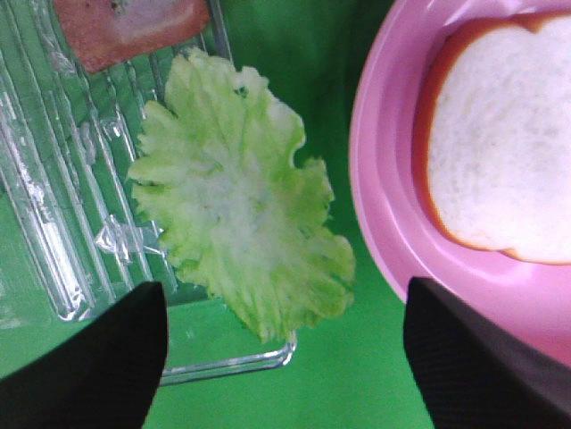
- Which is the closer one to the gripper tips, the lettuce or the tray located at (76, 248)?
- The lettuce
